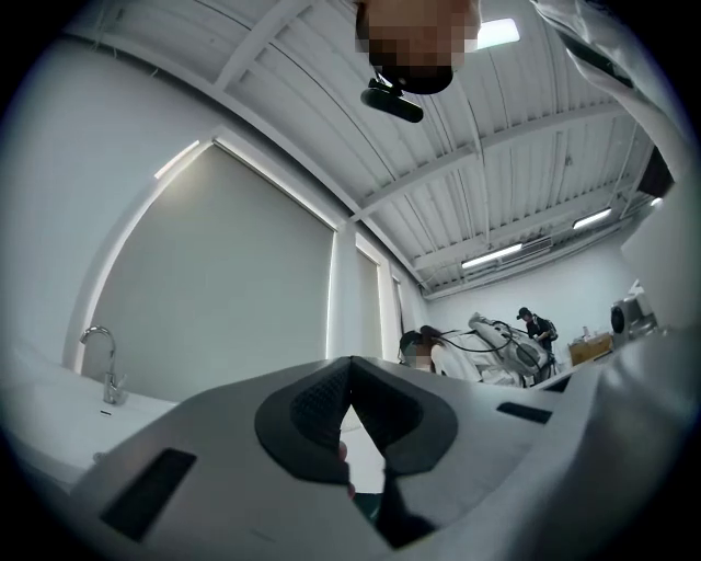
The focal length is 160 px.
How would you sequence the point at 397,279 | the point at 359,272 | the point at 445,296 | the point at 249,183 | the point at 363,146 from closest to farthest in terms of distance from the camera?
1. the point at 249,183
2. the point at 363,146
3. the point at 359,272
4. the point at 397,279
5. the point at 445,296

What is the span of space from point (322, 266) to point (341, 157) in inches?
44.57

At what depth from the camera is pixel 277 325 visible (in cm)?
103.7

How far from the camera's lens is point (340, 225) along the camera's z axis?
6.102ft

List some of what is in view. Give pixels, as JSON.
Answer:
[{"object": "faucet", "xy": [110, 390]}]

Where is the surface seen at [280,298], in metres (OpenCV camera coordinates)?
(-0.490, 0.129, 1.121)

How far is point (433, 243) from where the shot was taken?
258.9 cm

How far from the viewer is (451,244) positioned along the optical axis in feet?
8.525

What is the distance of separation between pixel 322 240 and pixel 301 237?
0.278 meters

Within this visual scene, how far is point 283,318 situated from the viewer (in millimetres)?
1087

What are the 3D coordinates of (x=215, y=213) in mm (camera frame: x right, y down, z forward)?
(-890, -446, 871)

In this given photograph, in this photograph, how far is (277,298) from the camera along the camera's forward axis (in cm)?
109.7

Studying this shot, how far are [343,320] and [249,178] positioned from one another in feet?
4.772

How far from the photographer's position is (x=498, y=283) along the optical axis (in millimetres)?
2867

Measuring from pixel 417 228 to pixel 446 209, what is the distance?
487 millimetres

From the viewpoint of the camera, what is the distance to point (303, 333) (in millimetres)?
1181

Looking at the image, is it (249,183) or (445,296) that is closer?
(249,183)
